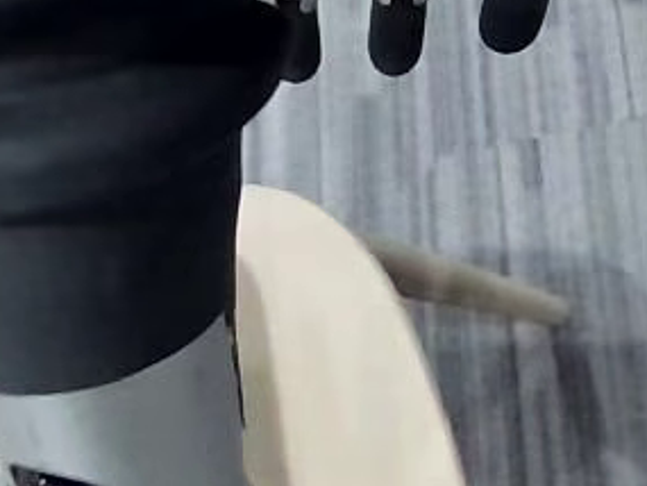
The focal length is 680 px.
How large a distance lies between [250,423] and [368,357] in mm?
45

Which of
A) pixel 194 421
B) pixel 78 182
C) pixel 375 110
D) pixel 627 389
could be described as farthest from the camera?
pixel 375 110

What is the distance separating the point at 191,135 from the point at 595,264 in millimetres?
579

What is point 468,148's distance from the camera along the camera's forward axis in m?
0.645

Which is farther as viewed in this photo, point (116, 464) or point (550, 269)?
point (550, 269)

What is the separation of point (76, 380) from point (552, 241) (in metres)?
0.581

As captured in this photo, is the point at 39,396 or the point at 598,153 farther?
the point at 598,153

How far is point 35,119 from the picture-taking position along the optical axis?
0.046 meters

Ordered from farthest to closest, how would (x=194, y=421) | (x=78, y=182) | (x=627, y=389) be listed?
1. (x=627, y=389)
2. (x=194, y=421)
3. (x=78, y=182)

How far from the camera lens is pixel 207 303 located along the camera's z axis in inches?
2.50

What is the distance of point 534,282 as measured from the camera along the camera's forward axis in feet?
1.967

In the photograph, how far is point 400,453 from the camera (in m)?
0.203

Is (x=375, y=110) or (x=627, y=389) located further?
(x=375, y=110)

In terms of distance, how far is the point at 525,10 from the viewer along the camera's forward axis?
16.1cm

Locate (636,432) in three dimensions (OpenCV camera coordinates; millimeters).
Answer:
(239, 143, 549)

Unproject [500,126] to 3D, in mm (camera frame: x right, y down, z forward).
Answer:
(163, -109, 635)

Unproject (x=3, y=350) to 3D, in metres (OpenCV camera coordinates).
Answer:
(-0.027, 0.009, 0.058)

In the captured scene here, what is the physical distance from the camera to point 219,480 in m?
0.080

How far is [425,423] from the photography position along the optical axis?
20.1 centimetres

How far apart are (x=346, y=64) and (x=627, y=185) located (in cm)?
30.5

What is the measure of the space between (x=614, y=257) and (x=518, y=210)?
0.285ft

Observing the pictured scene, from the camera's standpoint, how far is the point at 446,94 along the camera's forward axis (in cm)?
66.5

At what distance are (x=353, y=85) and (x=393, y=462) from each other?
22.13 inches
